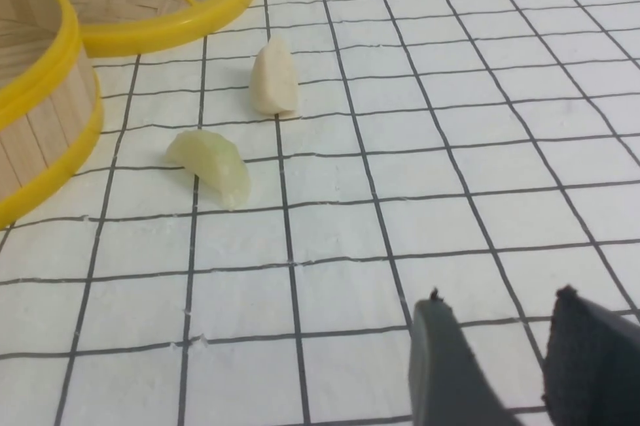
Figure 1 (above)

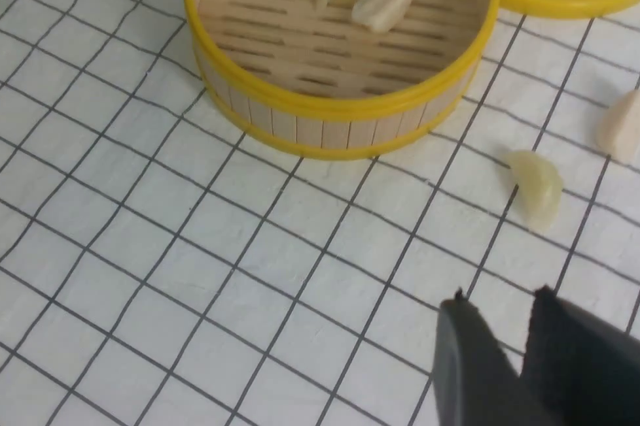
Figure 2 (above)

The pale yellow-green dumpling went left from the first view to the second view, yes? No
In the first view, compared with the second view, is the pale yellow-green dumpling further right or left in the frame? Left
